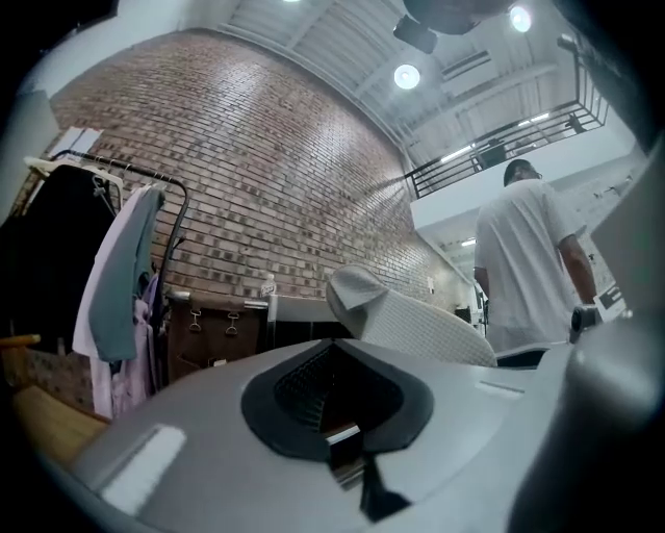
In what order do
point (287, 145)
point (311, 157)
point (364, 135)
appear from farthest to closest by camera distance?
point (364, 135)
point (311, 157)
point (287, 145)

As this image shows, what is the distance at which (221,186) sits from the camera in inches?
30.89

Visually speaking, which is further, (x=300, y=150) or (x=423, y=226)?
(x=423, y=226)

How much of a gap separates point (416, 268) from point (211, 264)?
260.5cm

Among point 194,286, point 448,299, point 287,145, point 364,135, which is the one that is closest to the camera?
point 194,286

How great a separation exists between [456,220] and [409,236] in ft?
3.240

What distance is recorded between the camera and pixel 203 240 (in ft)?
2.285

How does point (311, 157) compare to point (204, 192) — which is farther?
point (311, 157)

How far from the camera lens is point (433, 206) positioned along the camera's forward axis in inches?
98.29

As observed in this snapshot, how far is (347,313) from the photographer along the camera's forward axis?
0.765 ft

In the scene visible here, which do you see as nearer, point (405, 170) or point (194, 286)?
point (194, 286)

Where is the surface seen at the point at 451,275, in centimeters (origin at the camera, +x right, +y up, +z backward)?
(376.2, -29.6, -430.1)

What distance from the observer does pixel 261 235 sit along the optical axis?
0.918 m

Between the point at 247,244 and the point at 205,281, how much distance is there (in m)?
0.312

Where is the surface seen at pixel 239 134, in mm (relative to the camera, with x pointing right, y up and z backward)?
(-717, 1015, -888)

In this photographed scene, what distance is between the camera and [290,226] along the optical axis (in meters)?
1.065

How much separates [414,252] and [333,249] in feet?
5.847

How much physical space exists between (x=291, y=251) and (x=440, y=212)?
2.718 m

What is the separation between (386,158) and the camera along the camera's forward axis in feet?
8.744

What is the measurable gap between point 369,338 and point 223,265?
84.8 cm

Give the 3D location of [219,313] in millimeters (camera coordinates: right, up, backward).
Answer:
(-315, -133, -374)

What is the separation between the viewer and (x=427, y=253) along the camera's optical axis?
289.2 centimetres

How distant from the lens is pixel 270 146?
1051mm
